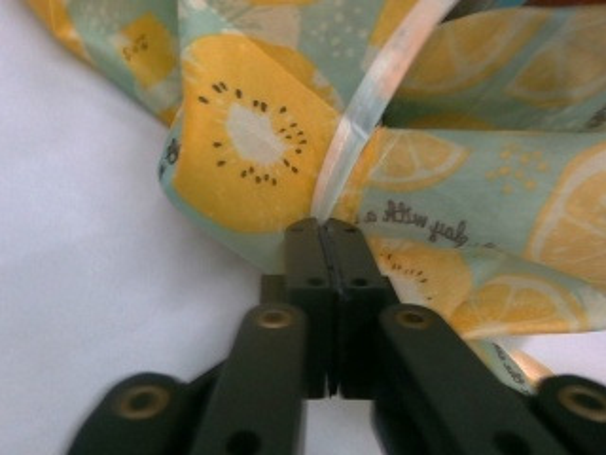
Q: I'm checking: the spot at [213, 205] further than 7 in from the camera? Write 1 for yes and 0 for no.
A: 0
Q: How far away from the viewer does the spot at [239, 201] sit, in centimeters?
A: 9.9 cm
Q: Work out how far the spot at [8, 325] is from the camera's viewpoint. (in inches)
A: 4.1 in
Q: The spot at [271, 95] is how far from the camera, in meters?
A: 0.095 m
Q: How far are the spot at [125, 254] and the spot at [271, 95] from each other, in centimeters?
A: 6.6 cm
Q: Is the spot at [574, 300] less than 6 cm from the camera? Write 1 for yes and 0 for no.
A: 0
